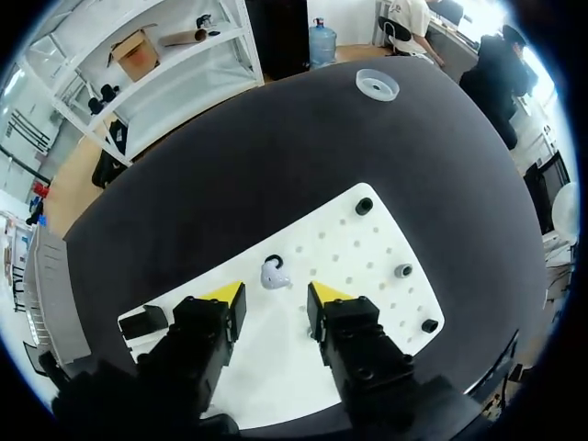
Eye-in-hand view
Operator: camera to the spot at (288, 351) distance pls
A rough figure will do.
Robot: About 12 centimeters.
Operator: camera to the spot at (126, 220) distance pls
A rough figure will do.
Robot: About 18 centimeters.
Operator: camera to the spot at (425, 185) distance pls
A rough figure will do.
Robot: About 16 centimeters.
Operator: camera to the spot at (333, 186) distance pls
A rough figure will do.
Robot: About 16 centimeters.
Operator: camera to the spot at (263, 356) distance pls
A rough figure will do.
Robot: About 12 centimeters.
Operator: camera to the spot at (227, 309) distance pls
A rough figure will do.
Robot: About 8 centimeters.
